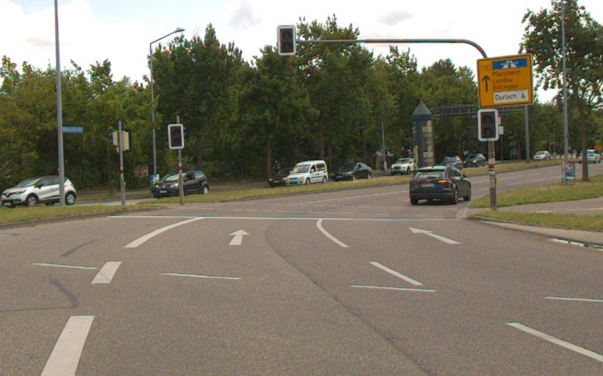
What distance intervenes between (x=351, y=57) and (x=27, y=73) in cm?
3189

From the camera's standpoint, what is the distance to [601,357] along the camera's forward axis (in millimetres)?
7197

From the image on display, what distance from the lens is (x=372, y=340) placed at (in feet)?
26.4

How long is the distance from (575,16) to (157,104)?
81.5 ft

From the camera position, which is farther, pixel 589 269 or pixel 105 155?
pixel 105 155

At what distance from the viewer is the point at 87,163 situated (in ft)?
202

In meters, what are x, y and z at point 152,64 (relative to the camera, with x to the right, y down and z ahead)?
(-9.87, -7.80, 59.89)

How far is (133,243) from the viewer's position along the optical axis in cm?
1901

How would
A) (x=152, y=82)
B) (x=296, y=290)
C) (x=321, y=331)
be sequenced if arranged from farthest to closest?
(x=152, y=82) → (x=296, y=290) → (x=321, y=331)

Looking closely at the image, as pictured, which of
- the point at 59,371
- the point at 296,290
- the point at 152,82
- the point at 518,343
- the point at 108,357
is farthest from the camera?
the point at 152,82

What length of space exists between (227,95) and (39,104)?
13.7 metres

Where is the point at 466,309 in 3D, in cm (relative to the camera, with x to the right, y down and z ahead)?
(169, 120, 962)

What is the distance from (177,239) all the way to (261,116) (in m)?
50.8

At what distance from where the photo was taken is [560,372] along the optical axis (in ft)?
21.9

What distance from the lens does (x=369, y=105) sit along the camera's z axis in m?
77.1

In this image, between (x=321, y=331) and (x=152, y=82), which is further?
(x=152, y=82)

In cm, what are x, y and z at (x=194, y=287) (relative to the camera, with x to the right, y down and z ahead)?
(-138, 124, 1181)

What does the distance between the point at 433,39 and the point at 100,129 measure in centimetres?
3047

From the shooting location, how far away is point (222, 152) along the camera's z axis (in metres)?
79.5

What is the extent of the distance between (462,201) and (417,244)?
19045 millimetres

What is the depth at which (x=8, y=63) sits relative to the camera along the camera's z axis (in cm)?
5408

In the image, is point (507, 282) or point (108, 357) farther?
point (507, 282)

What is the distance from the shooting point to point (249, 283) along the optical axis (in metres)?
12.0
